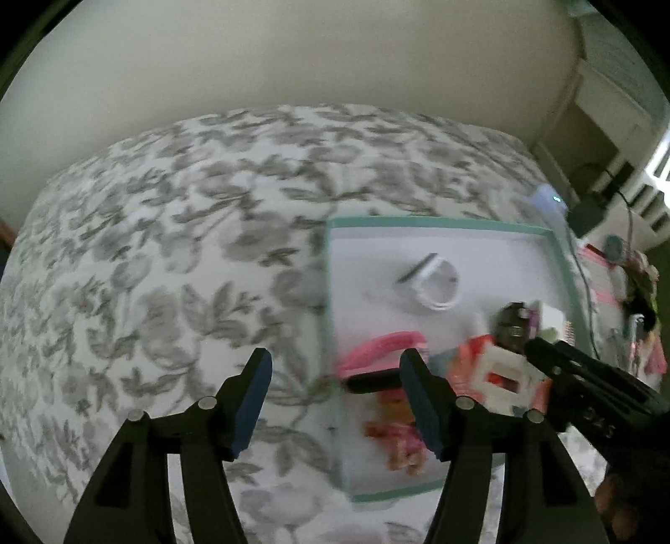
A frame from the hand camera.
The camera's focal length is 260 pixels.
[request] For this photo, is the flowered bedspread at (168, 251) or the spot at pixel (553, 314) closer to the camera?
[reply] spot at pixel (553, 314)
[request] For this photo, is the spot at pixel (203, 280) or the spot at pixel (205, 180) closer to the camera?
[reply] spot at pixel (203, 280)
[request] For this photo, is the spot at pixel (447, 390) or the spot at pixel (184, 347) closer to the camera?
[reply] spot at pixel (447, 390)
[request] For this photo, is the spot at pixel (403, 328) or the spot at pixel (498, 379) closer to the camera?
[reply] spot at pixel (498, 379)
[request] If you measured straight from the flowered bedspread at (168, 251) to the spot at pixel (205, 180) with a ruler, what would you get, in mm?
[reply] 107
[request] What's the as-the-crow-flies distance from the spot at pixel (553, 314) to the spot at pixel (203, 280), in mm?
[reply] 356
